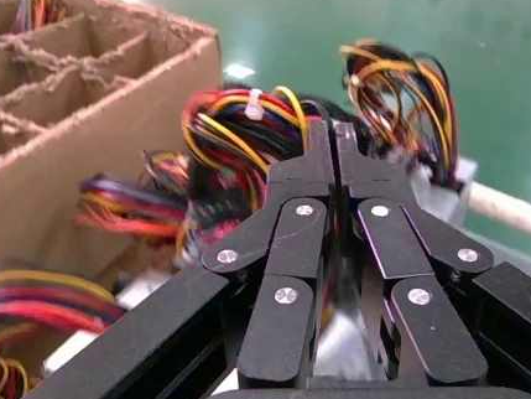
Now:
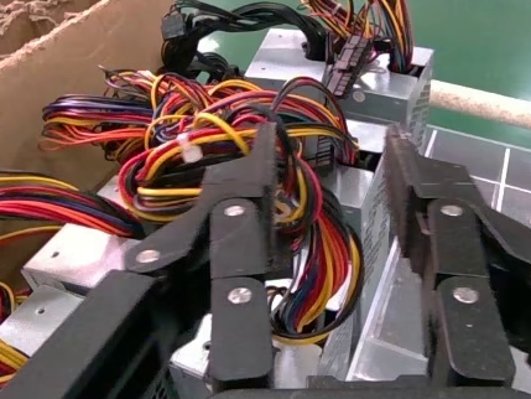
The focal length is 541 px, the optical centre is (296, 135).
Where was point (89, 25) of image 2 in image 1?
[137, 96]
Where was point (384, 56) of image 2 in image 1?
[427, 169]
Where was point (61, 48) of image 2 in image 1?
[106, 120]
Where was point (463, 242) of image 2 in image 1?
on the gripper
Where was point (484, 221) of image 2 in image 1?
on the gripper
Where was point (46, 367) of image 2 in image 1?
on the gripper
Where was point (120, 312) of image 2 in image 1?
on the gripper
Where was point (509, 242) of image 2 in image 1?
on the gripper
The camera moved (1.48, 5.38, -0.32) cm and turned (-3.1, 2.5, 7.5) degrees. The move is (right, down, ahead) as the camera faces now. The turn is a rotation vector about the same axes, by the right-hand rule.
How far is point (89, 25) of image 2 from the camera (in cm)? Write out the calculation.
In image 1: (137, 96)
Lens distortion: small
Corrected for the turn = (137, 96) rotated by (3.1, -2.5, -7.5) degrees = (105, 89)
Parallax in y = 89 - 25 = 64 px
Pixels from centre = 89 - 135 = -46 px
Depth = (focal length * move down - pixels from centre * move ahead) / parallax = (541 * 5.38 - (-46) * (-0.32)) / 64 = (2910.58 - 14.72) / 64 = 2895.86 / 64 = 45.2 cm
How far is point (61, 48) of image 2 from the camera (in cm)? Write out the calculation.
In image 1: (106, 120)
Lens distortion: small
Corrected for the turn = (106, 120) rotated by (3.1, -2.5, -7.5) degrees = (76, 117)
Parallax in y = 117 - 48 = 69 px
Pixels from centre = 117 - 135 = -18 px
Depth = (focal length * move down - pixels from centre * move ahead) / parallax = (541 * 5.38 - (-18) * (-0.32)) / 69 = (2910.58 - 5.76) / 69 = 2904.82 / 69 = 42.1 cm
